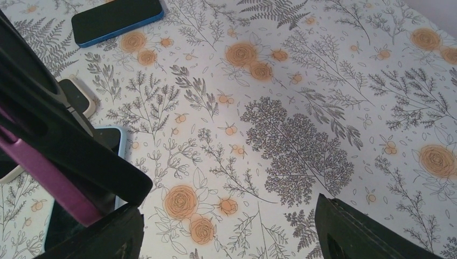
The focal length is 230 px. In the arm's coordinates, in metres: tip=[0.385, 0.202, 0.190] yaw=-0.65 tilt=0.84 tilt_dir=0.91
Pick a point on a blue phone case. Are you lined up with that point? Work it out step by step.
Blue phone case: at (159, 16)
Spot straight below the gripper: (235, 223)
Offset right in the picture ≈ -0.121 m
Offset up in the picture ≈ 0.306 m
Picture right, in the arm's axes = (cos(yaw), sin(yaw)) = (cos(-0.65), sin(-0.65)) = (0.796, -0.605)
Picture up, in the arm's axes = (-sin(yaw), cos(yaw)) = (0.605, 0.796)
Move = offset right * picture right + offset up * picture up = -0.121 * (0.796, -0.605) + 0.306 * (0.605, 0.796) = (0.089, 0.317) m
Goal = tip + move = (0.385, 0.202) + (0.089, 0.317) = (0.474, 0.519) m
Length of the move = sqrt(0.089^2 + 0.317^2) = 0.329 m
Lined up (within 0.02 m)? 0.329 >= 0.02, so no
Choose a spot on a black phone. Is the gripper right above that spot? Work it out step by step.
Black phone: at (115, 18)
Spot straight below the gripper: (235, 223)
Offset right in the picture ≈ -0.194 m
Offset up in the picture ≈ 0.306 m
Picture right, in the arm's axes = (cos(yaw), sin(yaw)) = (cos(-0.65), sin(-0.65)) = (0.796, -0.605)
Picture up, in the arm's axes = (-sin(yaw), cos(yaw)) = (0.605, 0.796)
Move = offset right * picture right + offset up * picture up = -0.194 * (0.796, -0.605) + 0.306 * (0.605, 0.796) = (0.031, 0.361) m
Goal = tip + move = (0.385, 0.202) + (0.031, 0.361) = (0.416, 0.563) m
Length of the move = sqrt(0.031^2 + 0.361^2) = 0.362 m
Lined up (within 0.02 m)? 0.362 >= 0.02, so no
